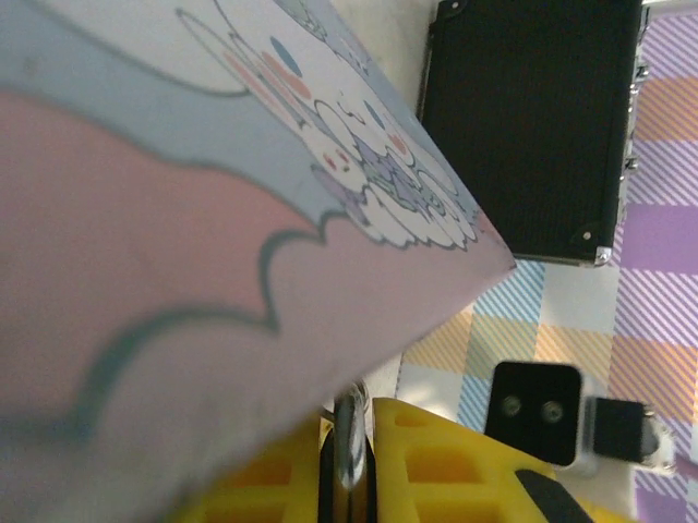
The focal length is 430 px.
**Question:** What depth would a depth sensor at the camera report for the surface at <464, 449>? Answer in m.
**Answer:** Approximately 0.070 m.

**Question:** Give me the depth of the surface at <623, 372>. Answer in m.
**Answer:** Approximately 0.528 m.

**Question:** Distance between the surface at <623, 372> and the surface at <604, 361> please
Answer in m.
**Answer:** Approximately 0.023 m.

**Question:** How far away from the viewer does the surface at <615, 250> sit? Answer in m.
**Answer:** Approximately 0.557 m.

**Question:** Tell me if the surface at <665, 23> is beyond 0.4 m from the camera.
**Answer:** Yep.

